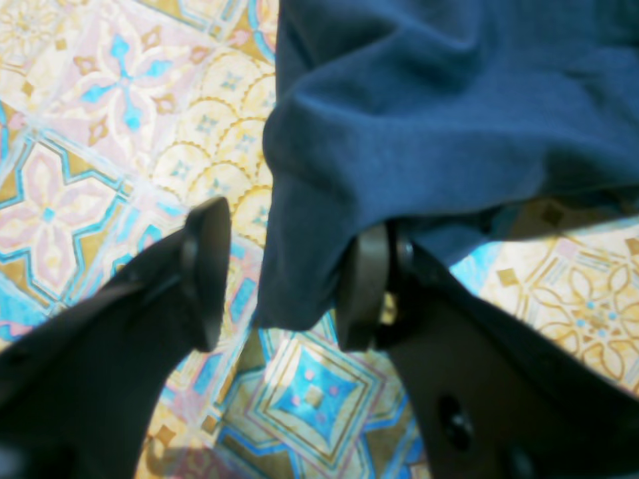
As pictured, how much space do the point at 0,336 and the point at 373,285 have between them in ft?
0.722

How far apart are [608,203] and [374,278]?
139 millimetres

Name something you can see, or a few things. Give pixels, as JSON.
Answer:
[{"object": "t-shirt", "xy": [460, 100]}]

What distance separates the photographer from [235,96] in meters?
0.197

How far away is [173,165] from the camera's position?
194 mm

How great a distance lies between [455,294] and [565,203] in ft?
0.412

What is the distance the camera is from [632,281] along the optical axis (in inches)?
6.35

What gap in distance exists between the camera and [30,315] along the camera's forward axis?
18.7 centimetres

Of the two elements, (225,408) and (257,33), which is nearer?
(225,408)

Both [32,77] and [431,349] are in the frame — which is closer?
[431,349]

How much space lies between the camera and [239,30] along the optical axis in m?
0.204

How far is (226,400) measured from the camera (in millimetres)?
168

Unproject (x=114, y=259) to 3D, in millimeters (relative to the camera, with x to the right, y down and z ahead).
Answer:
(-111, 11, 187)

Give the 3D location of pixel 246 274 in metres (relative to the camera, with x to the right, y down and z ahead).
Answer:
(-0.037, 0.017, 0.178)

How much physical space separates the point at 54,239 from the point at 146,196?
0.060m

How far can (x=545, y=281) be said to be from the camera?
0.164 m

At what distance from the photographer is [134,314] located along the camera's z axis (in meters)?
0.069

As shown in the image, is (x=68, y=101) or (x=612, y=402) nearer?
(x=612, y=402)
